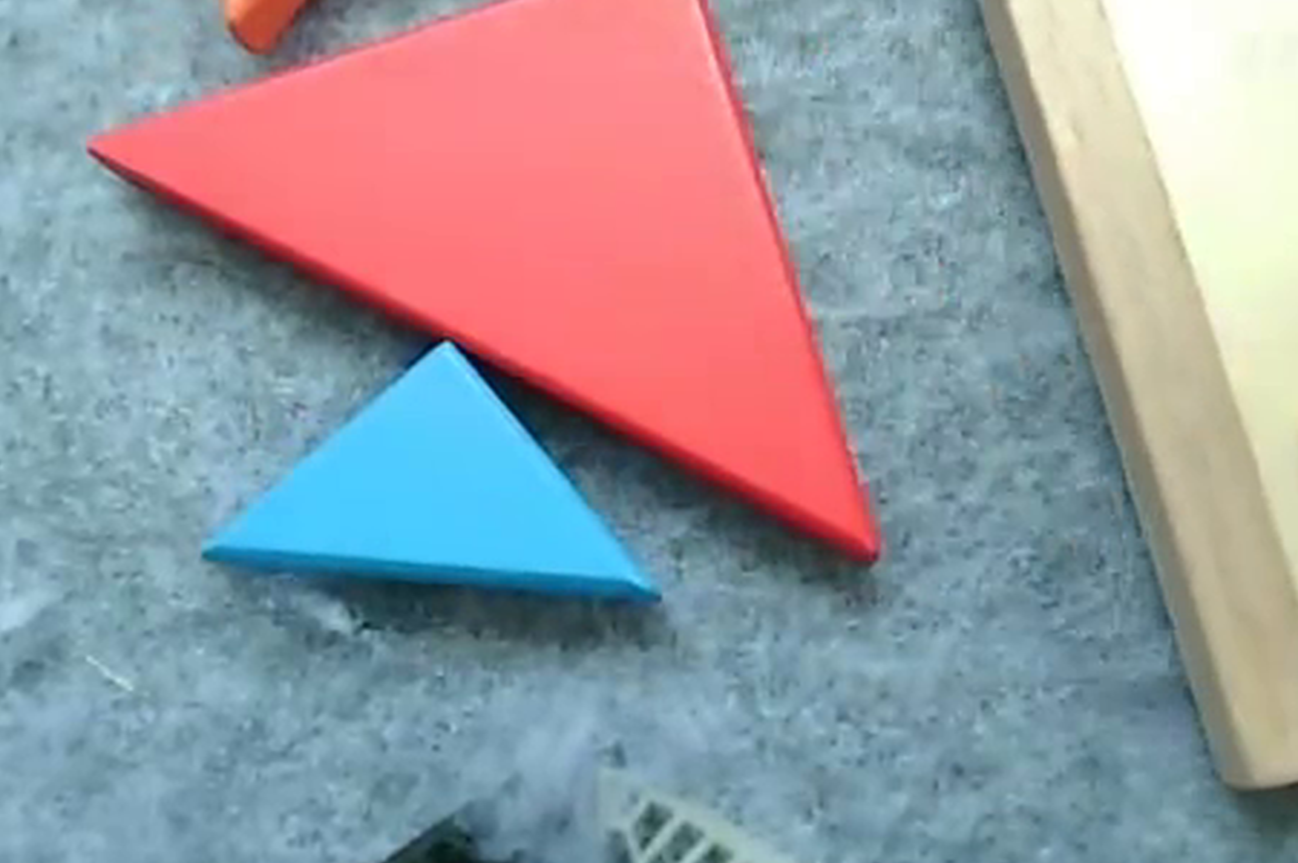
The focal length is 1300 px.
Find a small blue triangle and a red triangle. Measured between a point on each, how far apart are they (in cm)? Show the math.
Small blue triangle: pixel (433, 493), depth ~ 13.1 cm
Red triangle: pixel (548, 208), depth ~ 13.4 cm
Difference across the image ~ 3.2 cm
Depth difference = 13.4 - 13.1 = 0.3 cm
Straight-line distance = sqrt(difference across the image**2 + depth difference**2) = sqrt(3.2**2 + 0.3**2) = 3.2 cm
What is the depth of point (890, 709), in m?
0.134
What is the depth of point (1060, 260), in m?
0.137
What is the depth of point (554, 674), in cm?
13.8
